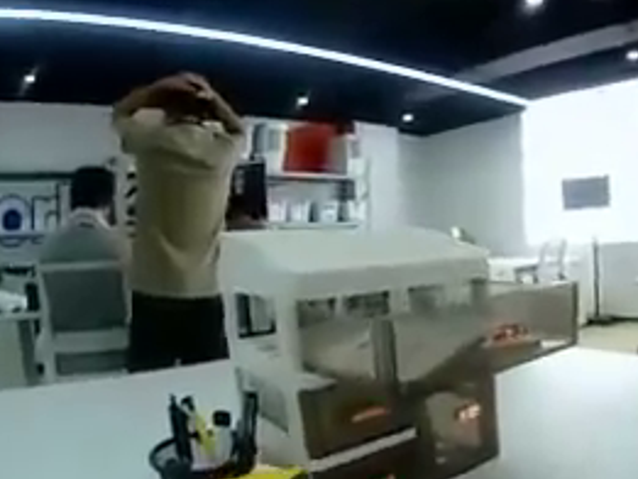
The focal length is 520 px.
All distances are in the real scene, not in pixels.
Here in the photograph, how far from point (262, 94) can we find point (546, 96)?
3087mm

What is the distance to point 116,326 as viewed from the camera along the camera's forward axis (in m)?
2.078

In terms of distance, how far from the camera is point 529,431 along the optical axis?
1.800ft

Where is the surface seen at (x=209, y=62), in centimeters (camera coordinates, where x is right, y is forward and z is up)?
(-114.3, 467.7, 161.8)

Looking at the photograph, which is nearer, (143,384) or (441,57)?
(143,384)

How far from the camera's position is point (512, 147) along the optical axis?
5264 mm

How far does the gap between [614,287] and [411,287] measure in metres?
4.878

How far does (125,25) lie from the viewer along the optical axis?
330.0cm

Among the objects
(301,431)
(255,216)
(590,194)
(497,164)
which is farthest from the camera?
(497,164)

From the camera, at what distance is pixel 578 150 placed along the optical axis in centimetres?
474.6

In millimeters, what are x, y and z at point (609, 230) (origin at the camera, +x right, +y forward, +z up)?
(2828, 4481, 82)

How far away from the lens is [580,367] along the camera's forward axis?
781 mm

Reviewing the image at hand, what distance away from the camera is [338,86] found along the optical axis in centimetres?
536.0

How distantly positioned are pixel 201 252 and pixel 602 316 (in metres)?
4.218

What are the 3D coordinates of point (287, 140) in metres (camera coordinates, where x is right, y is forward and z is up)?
(-0.380, 5.613, 1.057)

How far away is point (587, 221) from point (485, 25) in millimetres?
2233

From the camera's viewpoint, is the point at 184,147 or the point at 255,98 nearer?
the point at 184,147

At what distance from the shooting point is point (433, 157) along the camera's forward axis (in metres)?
5.993

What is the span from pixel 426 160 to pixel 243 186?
139.56 inches

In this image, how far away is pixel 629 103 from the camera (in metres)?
4.335

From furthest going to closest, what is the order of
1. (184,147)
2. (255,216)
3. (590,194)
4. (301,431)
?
1. (590,194)
2. (255,216)
3. (184,147)
4. (301,431)

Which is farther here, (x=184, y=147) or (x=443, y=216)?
(x=443, y=216)

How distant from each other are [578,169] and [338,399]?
5.132 metres
